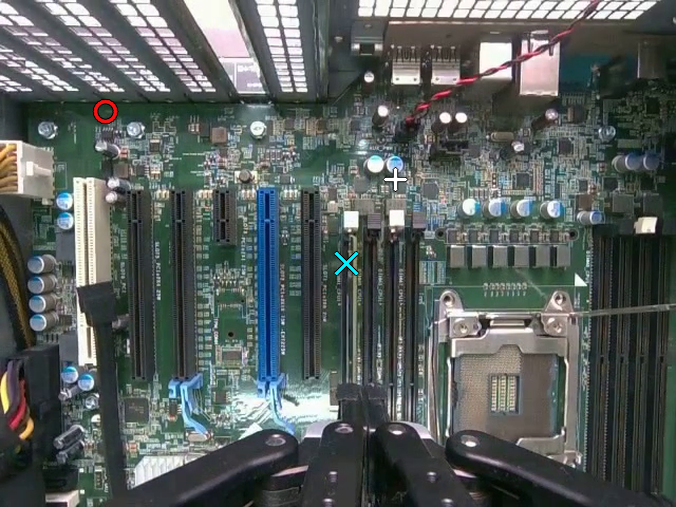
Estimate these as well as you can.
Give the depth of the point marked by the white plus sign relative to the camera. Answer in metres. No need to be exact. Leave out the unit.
0.20
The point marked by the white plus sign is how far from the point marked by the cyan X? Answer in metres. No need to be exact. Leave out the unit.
0.05
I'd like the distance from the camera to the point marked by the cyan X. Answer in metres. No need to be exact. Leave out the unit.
0.20
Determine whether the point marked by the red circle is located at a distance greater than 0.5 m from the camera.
No.
